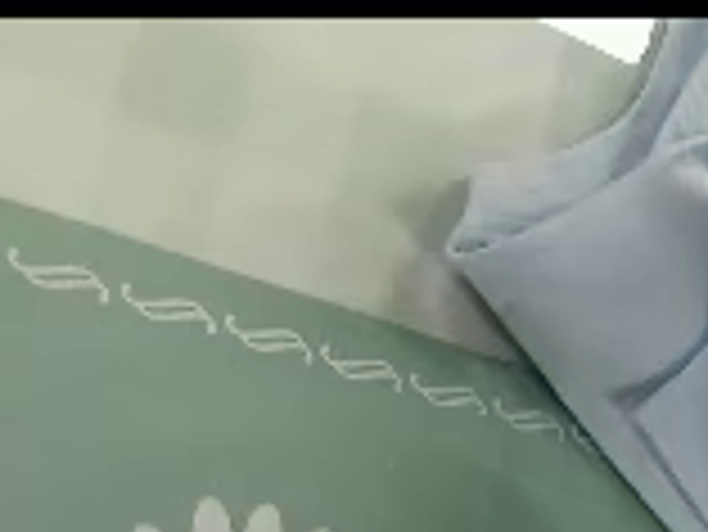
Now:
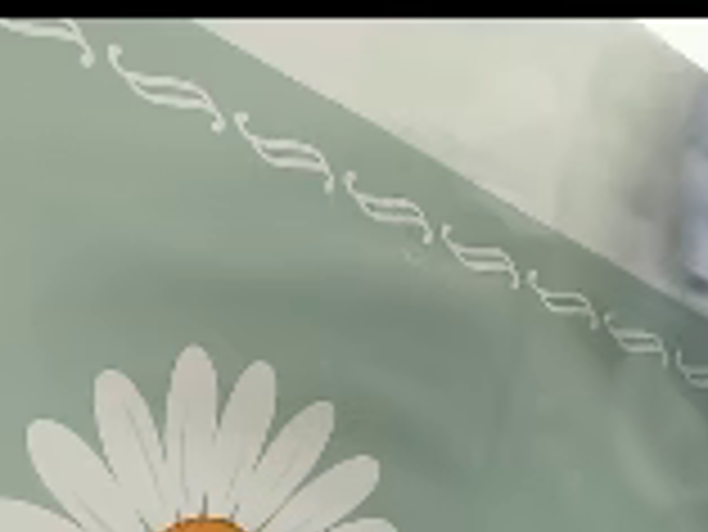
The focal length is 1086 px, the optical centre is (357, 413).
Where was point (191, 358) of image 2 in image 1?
[207, 507]
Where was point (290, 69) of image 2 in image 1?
[264, 270]
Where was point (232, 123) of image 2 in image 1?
[220, 319]
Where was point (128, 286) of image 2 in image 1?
[150, 456]
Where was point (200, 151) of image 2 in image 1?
[197, 344]
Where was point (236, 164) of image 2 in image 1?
[227, 350]
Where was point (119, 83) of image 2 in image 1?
[128, 304]
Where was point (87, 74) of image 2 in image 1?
[103, 302]
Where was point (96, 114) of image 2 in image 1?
[112, 330]
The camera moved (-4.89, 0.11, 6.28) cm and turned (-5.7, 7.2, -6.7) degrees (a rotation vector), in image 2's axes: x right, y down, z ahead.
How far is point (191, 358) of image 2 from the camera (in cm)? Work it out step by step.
In image 1: (207, 507)
Lens distortion: small
Corrected for the turn = (207, 507) rotated by (5.7, -7.2, 6.7) degrees = (62, 373)
Parallax in x = 62 - 191 = -129 px
Pixels from centre = 62 - 357 = -295 px
Depth = (focal length * move right - pixels from centre * move ahead) / parallax = (1086 * (-4.89) - (-295) * 6.28) / (-129) = (-5310.54 - (-1852.6)) / (-129) = -3457.94 / (-129) = 26.8 cm
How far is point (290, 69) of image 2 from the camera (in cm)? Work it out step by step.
In image 1: (264, 270)
Lens distortion: small
Corrected for the turn = (264, 270) rotated by (5.7, -7.2, 6.7) degrees = (146, 136)
Parallax in x = 146 - 290 = -144 px
Pixels from centre = 146 - 357 = -211 px
Depth = (focal length * move right - pixels from centre * move ahead) / parallax = (1086 * (-4.89) - (-211) * 6.28) / (-144) = (-5310.54 - (-1325.08)) / (-144) = -3985.46 / (-144) = 27.7 cm
